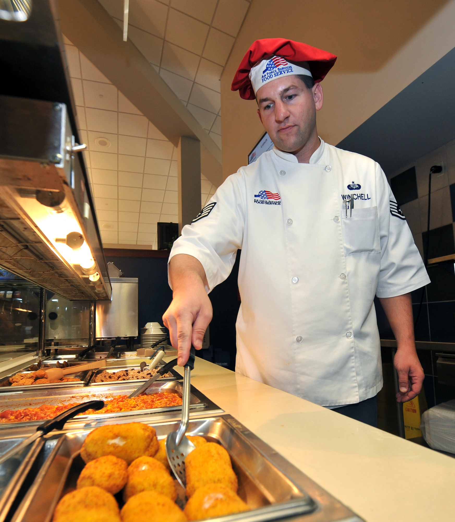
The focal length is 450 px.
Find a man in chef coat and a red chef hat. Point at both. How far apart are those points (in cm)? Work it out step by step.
Man in chef coat: at (301, 250), depth: about 119.5 cm
Red chef hat: at (278, 65), depth: about 122.6 cm
Difference in the image plane: about 50.2 cm
Depth difference = 122.6 - 119.5 = 3.1 cm
Distance = sqrt(difference in the image plane^2 + depth difference^2) = sqrt(50.2^2 + 3.1^2) = 50.3 cm
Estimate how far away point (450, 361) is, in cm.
172.0
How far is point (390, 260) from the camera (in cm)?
128.6
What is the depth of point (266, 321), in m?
1.193
